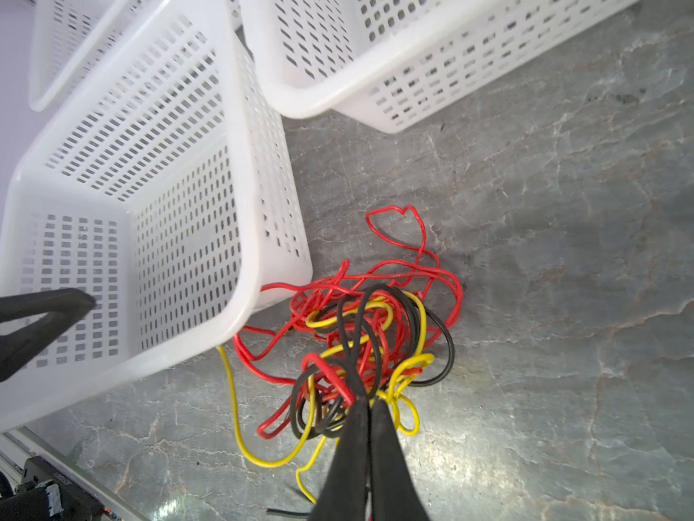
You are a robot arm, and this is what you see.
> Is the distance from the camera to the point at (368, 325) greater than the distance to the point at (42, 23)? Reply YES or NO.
NO
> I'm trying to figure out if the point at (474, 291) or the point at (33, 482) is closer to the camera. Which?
The nearer to the camera, of the point at (474, 291) and the point at (33, 482), is the point at (474, 291).
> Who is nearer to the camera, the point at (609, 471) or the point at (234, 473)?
Of the point at (609, 471) and the point at (234, 473), the one in front from the camera's view is the point at (609, 471).
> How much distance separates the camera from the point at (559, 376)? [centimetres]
The camera is separated from the point at (559, 376) by 16.2 cm.
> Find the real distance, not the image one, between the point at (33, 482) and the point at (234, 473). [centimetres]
As the crow flies, the point at (33, 482) to the point at (234, 473) is 37.5 cm.
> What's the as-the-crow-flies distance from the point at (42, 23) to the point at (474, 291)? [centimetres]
The vector from the point at (42, 23) to the point at (474, 291) has a length of 61.5 cm.
